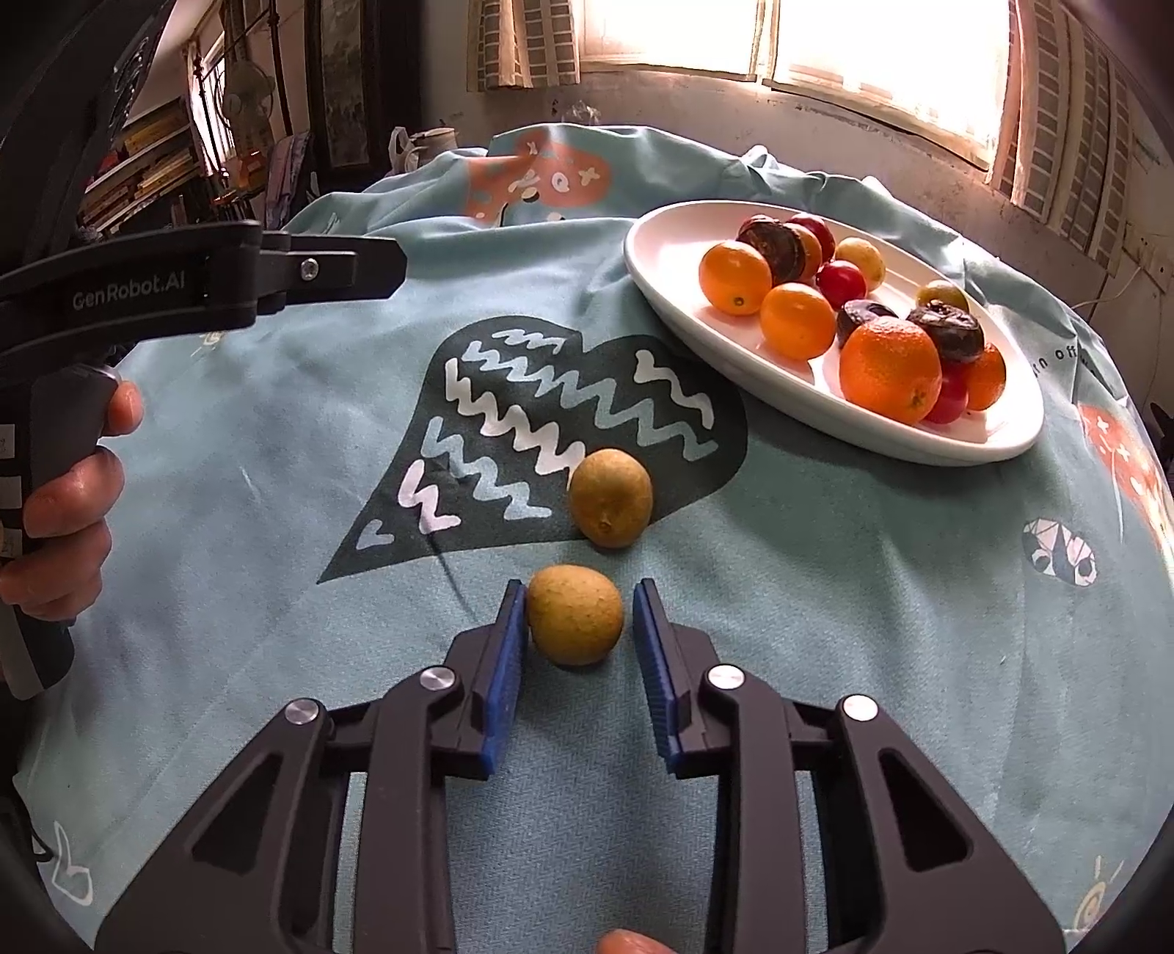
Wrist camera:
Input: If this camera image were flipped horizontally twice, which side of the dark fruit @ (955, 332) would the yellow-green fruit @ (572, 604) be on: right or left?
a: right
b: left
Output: b
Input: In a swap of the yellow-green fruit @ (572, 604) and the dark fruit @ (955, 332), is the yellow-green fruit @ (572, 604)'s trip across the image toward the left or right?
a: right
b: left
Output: a
